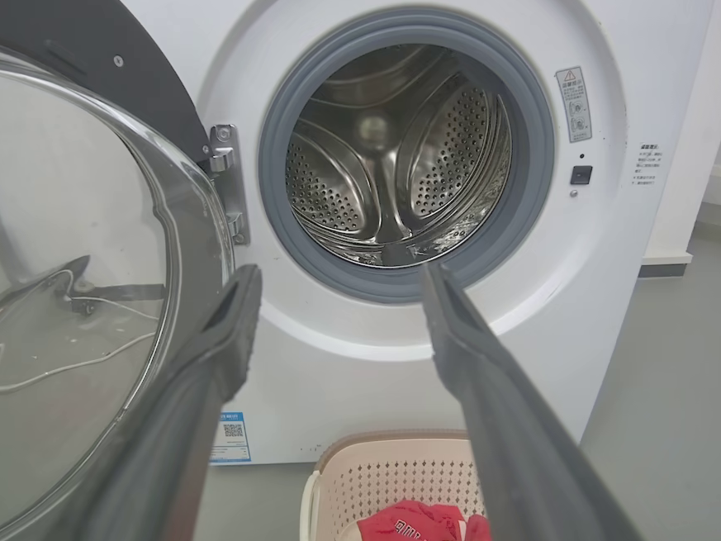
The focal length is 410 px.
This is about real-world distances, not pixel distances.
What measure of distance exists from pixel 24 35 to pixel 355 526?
62.5cm

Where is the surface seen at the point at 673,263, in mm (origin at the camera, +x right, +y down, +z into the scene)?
(932, -22, 1213)

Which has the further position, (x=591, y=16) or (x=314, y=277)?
(x=314, y=277)

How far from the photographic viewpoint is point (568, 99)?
1.433ft

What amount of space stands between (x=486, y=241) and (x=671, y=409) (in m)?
0.59

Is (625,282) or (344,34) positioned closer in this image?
(344,34)

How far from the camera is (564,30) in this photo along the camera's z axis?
1.318 feet

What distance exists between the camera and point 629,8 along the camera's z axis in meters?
0.38

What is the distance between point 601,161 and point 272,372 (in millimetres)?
490

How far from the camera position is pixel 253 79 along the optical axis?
1.350 ft

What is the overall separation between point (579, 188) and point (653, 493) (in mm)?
511

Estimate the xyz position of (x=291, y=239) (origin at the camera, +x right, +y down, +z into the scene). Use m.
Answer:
(-0.084, -0.038, 0.495)

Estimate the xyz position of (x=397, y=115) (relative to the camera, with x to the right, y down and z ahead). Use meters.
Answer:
(0.071, -0.299, 0.773)

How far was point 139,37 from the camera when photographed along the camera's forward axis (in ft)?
0.96

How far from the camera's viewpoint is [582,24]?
0.40 m

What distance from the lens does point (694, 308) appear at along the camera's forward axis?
1.09 metres

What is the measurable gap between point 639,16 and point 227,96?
0.42 m

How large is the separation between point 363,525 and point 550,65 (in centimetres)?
59.0

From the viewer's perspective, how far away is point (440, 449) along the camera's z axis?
0.57 m

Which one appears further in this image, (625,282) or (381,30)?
(625,282)

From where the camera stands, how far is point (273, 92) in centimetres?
41.8
